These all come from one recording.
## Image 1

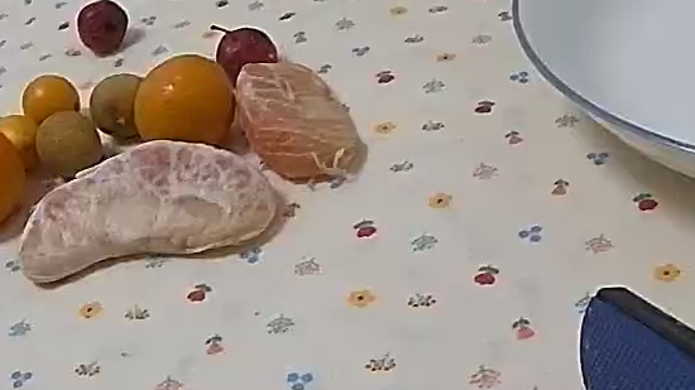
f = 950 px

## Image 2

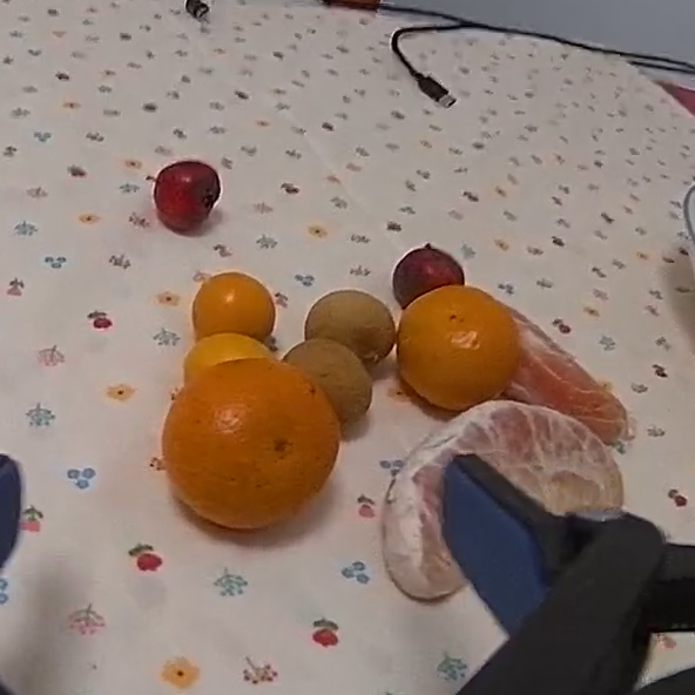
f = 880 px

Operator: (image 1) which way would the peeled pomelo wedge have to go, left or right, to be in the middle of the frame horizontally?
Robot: right
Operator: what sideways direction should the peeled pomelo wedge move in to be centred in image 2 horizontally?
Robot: left
